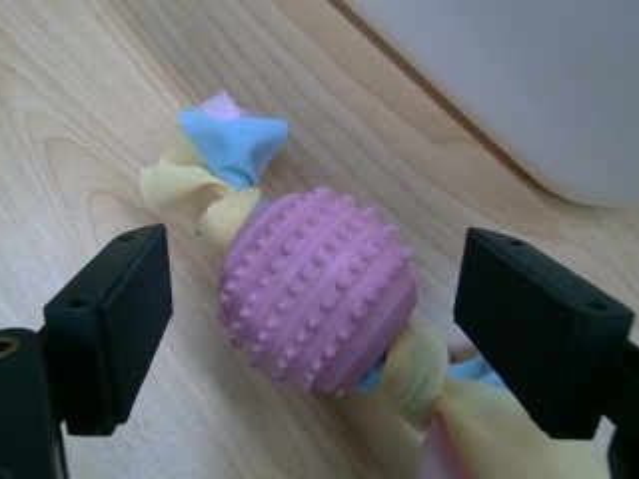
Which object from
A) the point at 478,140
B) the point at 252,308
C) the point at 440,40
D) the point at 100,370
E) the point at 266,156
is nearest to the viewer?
the point at 100,370

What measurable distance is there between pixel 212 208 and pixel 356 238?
4.9 cm

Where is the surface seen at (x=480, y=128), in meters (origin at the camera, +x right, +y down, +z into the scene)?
(0.061, -0.042, 0.172)

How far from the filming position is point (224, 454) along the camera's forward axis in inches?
5.52

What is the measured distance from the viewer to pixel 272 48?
18.1 centimetres

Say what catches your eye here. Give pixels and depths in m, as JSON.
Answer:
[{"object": "pink studded ball toy", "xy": [316, 290], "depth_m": 0.103}]

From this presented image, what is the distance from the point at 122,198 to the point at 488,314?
0.426 feet

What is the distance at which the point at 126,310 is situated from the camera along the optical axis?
73 mm

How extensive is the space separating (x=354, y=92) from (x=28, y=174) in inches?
5.20

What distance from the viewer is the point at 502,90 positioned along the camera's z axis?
0.513 ft

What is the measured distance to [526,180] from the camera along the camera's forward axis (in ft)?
0.587

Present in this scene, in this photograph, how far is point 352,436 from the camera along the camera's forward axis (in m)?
0.147

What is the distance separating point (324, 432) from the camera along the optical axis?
0.479 feet

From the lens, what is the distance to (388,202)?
170mm

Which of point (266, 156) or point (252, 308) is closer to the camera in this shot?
point (252, 308)

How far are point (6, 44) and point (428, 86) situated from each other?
6.94 inches

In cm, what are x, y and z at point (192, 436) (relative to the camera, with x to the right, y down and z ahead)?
(-4.2, 6.5, 14.0)

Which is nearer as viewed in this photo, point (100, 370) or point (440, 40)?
point (100, 370)
